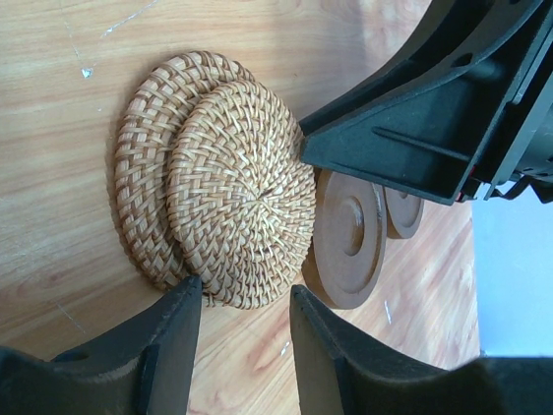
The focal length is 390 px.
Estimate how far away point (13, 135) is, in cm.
10.7
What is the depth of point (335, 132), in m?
0.178
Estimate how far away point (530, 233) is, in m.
0.610
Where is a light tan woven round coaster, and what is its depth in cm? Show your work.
Pixel: (241, 189)
Opposite edges: (241, 81), (241, 307)
Apparent span = 307 - 81 = 226 px
Actual span ~ 9.5 cm
Distance from the camera = focal length * actual span / apparent span = 390 * 9.5 / 226 = 16.4 cm
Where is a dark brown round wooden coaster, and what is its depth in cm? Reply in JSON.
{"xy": [405, 208], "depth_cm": 33.0}
